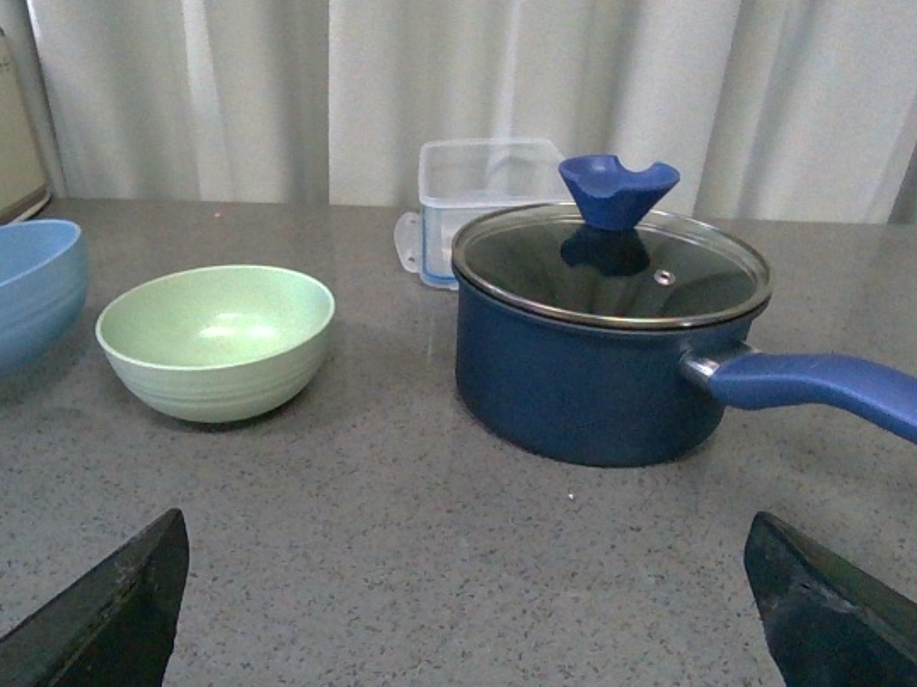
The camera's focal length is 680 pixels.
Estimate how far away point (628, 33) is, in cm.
66.3
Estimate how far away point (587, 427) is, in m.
0.345
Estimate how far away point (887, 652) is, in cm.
7.4
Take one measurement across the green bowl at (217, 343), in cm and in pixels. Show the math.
Actual span ≈ 12.4 cm
Edges: (101, 344), (328, 344)
Apparent span = 328 - 101 = 227 px
